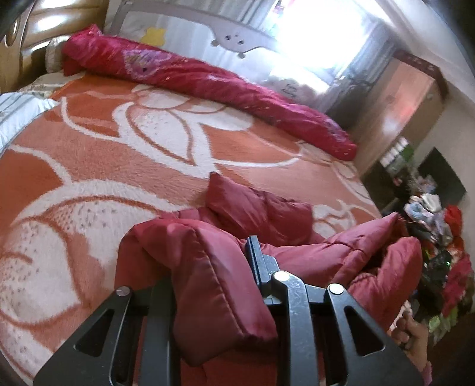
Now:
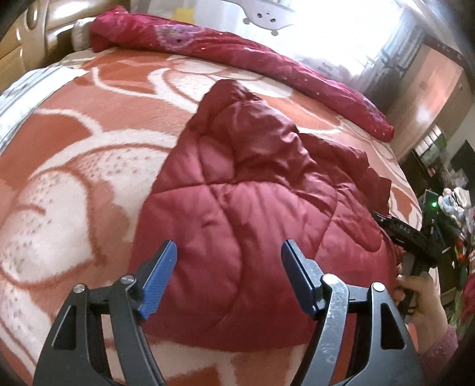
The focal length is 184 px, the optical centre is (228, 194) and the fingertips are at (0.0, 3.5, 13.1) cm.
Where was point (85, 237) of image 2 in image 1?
[70, 284]
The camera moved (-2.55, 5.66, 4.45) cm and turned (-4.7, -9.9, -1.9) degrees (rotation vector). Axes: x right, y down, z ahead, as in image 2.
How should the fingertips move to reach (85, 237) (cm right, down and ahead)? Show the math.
In image 1: (70, 284)
Lens distortion: too large to triangulate
Estimated depth ≈ 17.1 cm
Right of the camera ≈ -17.7 cm
Down from the camera ≈ 5.3 cm
Offset = (right, down, depth) - fingertips = (-17.7, 5.3, 17.1) - (0.0, 3.5, 13.1) = (-17.7, 1.8, 4.0) cm
Is that point where the fingertips would close? no
